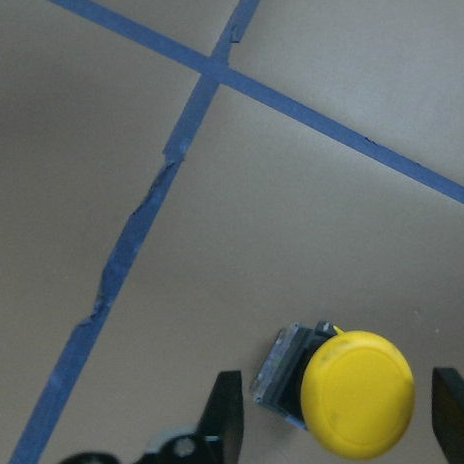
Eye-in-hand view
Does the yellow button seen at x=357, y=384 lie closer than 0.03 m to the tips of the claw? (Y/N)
Y.
